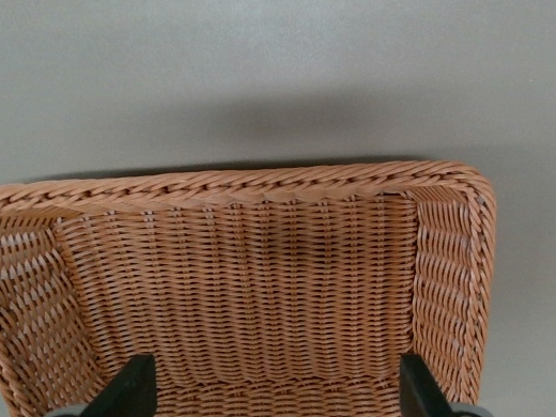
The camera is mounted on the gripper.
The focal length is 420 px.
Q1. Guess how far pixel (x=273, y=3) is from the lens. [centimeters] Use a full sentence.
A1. Looking through the camera, pixel (x=273, y=3) is about 27.0 cm away.

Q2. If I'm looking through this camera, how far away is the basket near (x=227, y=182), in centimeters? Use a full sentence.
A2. In camera coordinates, the basket near (x=227, y=182) has a depth of 24.8 cm.

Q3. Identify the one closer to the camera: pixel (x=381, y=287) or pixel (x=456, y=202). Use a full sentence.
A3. Between pixel (x=381, y=287) and pixel (x=456, y=202), the one more in the foreground is pixel (x=456, y=202).

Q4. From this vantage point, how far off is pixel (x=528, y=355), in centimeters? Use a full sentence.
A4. Measured from the camera, pixel (x=528, y=355) is 36.1 cm away.

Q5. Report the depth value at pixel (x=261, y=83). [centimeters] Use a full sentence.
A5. From the viewpoint of this photo, pixel (x=261, y=83) is 28.8 cm away.

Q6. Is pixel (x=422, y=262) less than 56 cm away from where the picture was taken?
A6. yes

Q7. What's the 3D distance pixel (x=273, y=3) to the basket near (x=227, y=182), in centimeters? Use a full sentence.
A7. The real-world distance between pixel (x=273, y=3) and the basket near (x=227, y=182) is approximately 12.3 cm.

